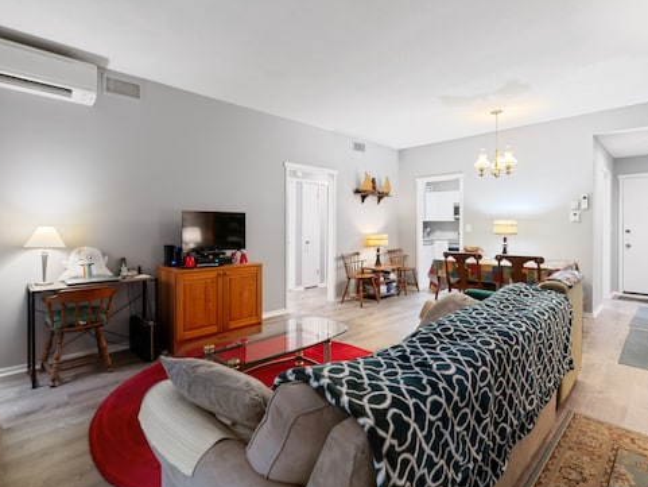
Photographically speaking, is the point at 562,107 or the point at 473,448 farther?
the point at 562,107

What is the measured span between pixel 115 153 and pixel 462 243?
17.5 ft

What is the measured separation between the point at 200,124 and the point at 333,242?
272 centimetres

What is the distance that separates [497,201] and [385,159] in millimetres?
2148

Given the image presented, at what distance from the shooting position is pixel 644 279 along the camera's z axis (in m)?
6.21

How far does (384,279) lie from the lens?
20.4ft

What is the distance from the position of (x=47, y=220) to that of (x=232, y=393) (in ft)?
10.1

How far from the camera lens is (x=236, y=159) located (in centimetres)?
448

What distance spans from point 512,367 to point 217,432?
1152mm

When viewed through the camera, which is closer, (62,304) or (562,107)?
(62,304)

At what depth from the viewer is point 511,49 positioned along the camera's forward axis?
296 centimetres

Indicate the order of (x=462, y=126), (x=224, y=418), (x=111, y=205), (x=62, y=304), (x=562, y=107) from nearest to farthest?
(x=224, y=418) → (x=62, y=304) → (x=111, y=205) → (x=562, y=107) → (x=462, y=126)

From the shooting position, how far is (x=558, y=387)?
7.61ft

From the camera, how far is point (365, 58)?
10.4 feet

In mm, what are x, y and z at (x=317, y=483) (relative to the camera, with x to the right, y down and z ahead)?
(-16, 562, 856)

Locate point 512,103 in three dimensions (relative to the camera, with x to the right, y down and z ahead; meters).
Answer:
(2.34, -1.75, 4.34)

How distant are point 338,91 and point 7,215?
335cm

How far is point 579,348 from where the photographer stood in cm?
291

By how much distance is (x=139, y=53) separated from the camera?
3.08 meters

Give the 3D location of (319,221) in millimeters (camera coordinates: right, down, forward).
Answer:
(-94, -498, 7862)

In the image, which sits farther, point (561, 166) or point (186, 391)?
point (561, 166)

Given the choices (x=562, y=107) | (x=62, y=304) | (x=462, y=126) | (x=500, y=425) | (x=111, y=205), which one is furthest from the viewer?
(x=462, y=126)

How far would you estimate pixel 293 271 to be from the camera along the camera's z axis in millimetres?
7380
